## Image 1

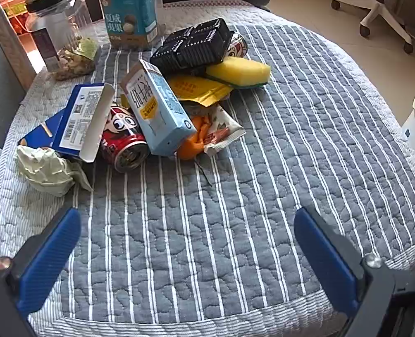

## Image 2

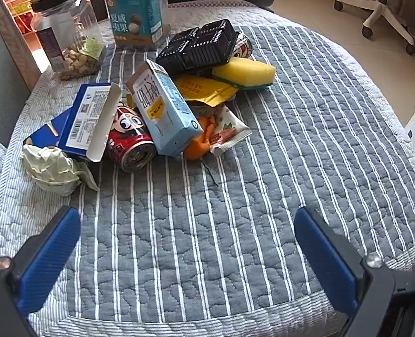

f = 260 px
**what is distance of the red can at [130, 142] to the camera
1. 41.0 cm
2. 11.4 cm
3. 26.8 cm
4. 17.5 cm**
3. 26.8 cm

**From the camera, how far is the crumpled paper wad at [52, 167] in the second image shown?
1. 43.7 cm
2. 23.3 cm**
2. 23.3 cm

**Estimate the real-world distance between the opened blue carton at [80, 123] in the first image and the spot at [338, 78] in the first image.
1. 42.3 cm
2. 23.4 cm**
1. 42.3 cm

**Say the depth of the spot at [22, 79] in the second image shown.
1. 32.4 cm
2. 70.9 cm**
1. 32.4 cm

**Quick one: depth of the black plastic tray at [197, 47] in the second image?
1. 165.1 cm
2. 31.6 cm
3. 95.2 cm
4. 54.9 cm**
2. 31.6 cm

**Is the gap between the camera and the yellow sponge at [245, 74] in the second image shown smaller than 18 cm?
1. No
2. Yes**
1. No

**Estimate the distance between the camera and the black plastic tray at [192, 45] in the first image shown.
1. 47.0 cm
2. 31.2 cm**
2. 31.2 cm

